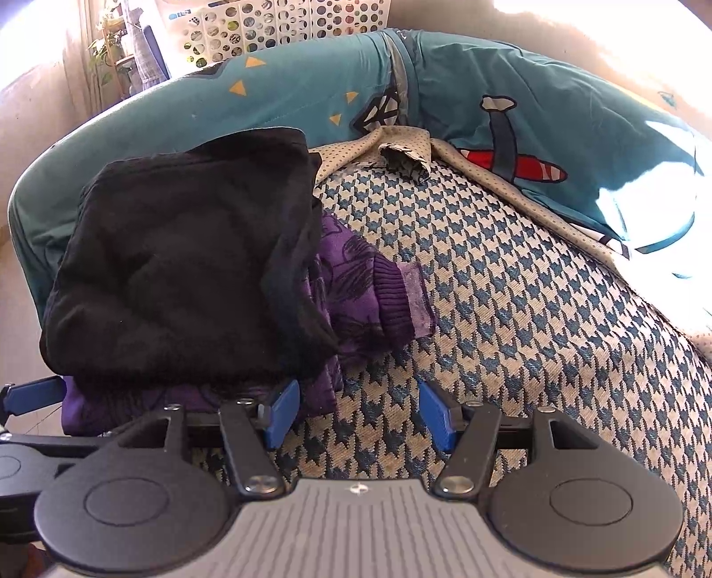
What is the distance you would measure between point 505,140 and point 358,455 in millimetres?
391

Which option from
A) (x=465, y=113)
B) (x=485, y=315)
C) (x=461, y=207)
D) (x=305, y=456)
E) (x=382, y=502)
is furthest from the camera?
(x=465, y=113)

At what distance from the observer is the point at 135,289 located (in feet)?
0.589

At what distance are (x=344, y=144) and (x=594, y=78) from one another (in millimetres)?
339

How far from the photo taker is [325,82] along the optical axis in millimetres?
358

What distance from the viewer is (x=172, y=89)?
0.264 m

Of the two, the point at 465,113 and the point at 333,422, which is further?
the point at 465,113

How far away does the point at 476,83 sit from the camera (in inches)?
13.32

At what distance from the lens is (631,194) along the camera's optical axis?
0.822ft

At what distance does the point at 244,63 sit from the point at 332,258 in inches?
11.11

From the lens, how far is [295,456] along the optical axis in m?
0.196

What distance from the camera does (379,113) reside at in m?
0.428

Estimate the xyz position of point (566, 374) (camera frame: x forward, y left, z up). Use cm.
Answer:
(20.9, -15.5, -4.9)

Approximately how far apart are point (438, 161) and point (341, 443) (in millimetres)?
371

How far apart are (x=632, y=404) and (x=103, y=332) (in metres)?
0.389

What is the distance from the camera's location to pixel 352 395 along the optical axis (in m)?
0.220

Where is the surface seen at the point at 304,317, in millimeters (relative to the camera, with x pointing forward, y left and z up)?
(174, 28, -5)

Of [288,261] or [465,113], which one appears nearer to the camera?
[288,261]

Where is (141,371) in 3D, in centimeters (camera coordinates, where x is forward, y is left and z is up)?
(16.4, 12.8, -3.8)

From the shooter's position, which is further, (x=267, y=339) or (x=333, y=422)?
(x=333, y=422)

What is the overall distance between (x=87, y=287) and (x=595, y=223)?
478 millimetres

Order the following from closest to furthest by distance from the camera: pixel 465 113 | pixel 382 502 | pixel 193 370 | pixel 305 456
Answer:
pixel 382 502, pixel 193 370, pixel 305 456, pixel 465 113

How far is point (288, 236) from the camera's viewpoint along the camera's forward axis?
0.642 ft
